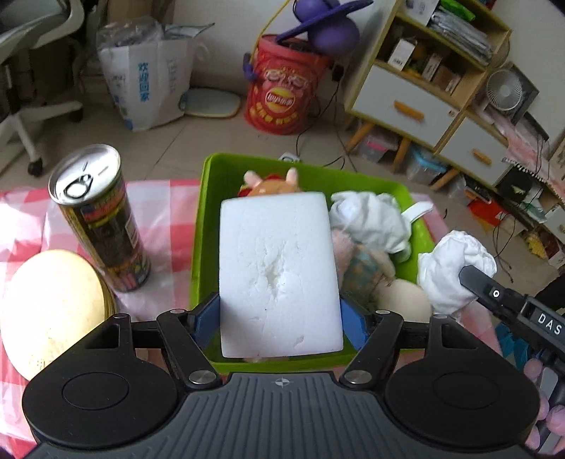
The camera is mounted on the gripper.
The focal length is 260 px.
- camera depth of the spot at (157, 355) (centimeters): 18.5
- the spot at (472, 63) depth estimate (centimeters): 52.8
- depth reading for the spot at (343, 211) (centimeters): 27.4
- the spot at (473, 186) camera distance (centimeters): 93.4
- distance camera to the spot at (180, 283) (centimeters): 23.3
